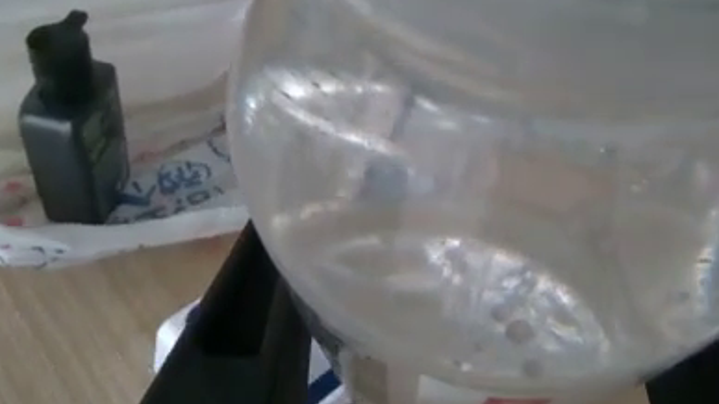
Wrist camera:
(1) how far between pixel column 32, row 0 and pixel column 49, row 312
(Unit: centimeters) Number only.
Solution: 19.3
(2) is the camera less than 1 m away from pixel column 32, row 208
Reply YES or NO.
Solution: YES
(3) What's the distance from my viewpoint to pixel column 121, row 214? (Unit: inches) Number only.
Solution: 17.6
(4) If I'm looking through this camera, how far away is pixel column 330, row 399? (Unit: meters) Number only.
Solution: 0.323
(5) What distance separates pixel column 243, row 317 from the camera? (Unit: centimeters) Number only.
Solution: 8.7
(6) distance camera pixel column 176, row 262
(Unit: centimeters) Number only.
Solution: 43.2
